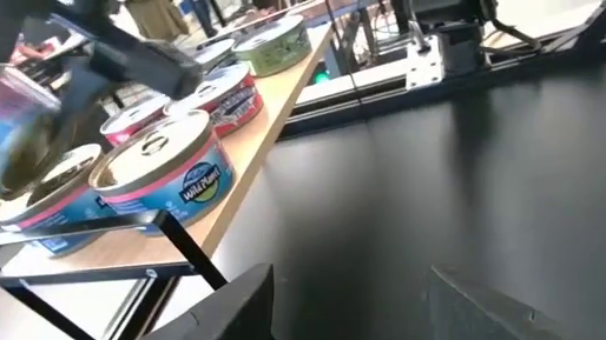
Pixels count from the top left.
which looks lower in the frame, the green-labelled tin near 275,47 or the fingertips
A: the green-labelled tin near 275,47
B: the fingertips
B: the fingertips
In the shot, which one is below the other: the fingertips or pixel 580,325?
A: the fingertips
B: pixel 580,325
B: pixel 580,325
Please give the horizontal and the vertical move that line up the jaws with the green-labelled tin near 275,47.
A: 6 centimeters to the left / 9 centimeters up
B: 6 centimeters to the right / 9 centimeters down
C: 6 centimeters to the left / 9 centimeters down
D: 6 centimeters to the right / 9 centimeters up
A: 6 centimeters to the left / 9 centimeters up
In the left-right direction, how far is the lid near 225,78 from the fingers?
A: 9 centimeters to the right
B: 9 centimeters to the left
B: 9 centimeters to the left
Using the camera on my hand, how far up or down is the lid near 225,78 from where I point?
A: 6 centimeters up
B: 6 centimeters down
A: 6 centimeters up
